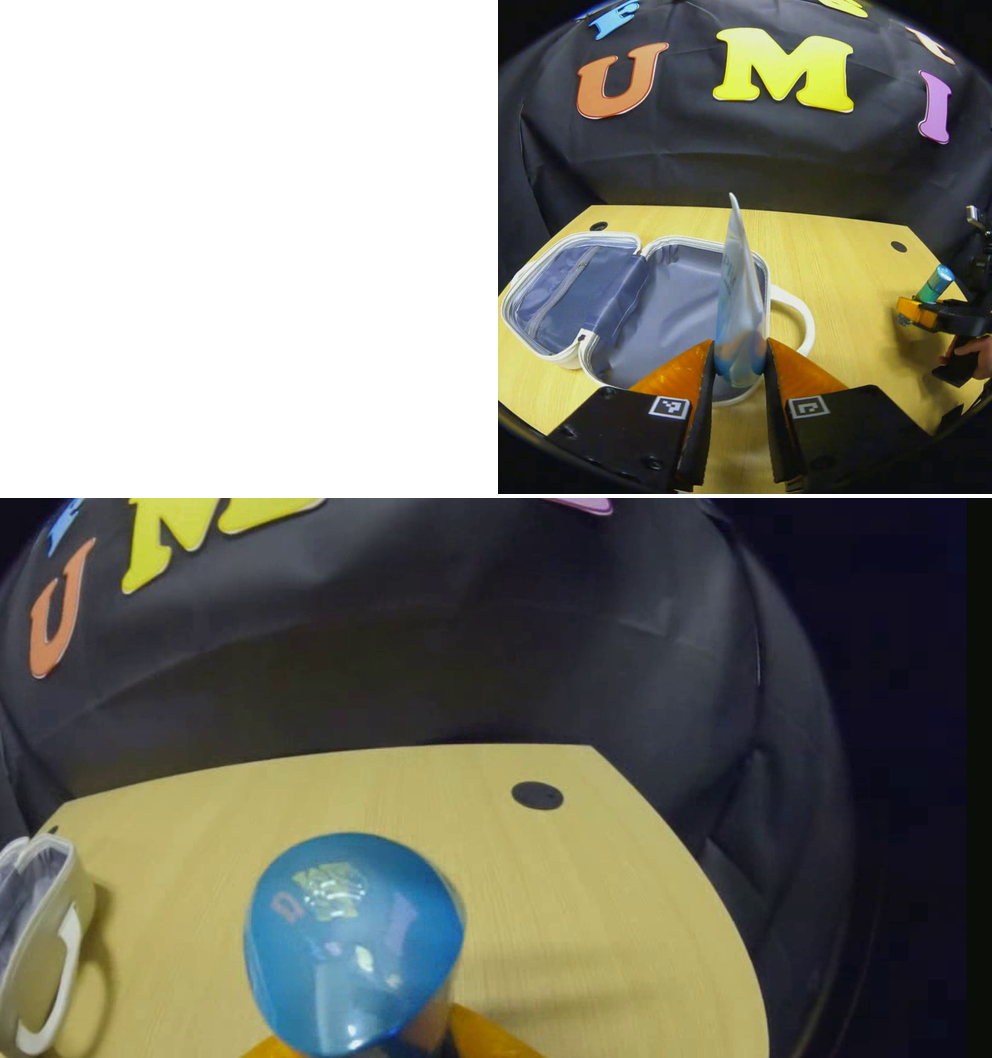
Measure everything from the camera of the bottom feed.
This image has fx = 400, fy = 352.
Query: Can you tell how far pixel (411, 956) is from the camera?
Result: Around 5.7 centimeters.
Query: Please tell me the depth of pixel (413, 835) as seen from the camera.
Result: Around 32.7 centimeters.
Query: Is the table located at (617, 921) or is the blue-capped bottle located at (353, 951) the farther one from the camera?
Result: The table.
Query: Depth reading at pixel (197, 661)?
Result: Around 37.9 centimeters.
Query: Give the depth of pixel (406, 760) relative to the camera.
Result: Around 46.3 centimeters.
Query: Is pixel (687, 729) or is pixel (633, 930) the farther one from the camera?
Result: Pixel (687, 729).
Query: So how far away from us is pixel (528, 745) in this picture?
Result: Around 51.6 centimeters.
